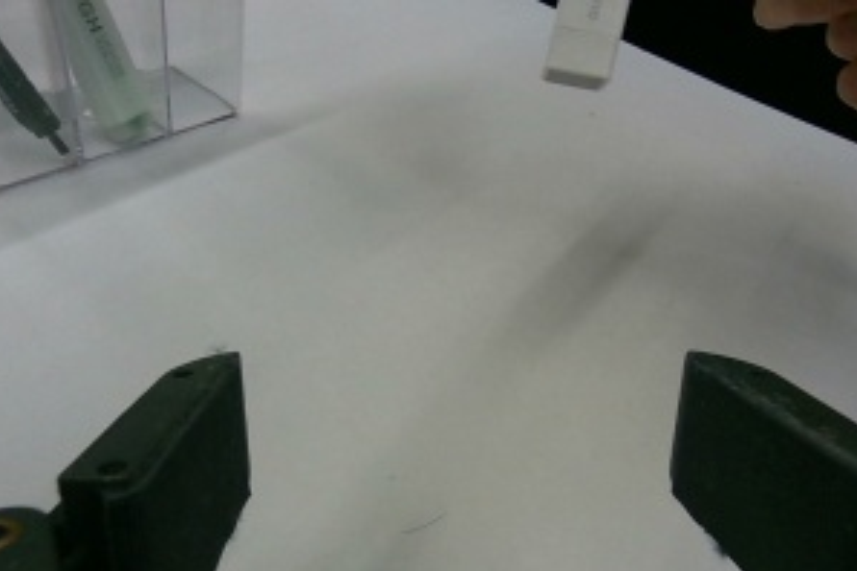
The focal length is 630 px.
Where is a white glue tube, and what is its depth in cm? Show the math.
Position in the image: (105, 70)
Edges: (75, 78), (128, 55)
Apparent size = √((128 − 75)² + (78 − 55)²) = 58 px
Physical size ≈ 2.1 cm
Depth = focal length × physical size ÷ apparent size = 630 × 2.1 ÷ 58 = 22.8 cm
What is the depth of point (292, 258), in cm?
23.6
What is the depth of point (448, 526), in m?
0.172
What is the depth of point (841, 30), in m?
0.209
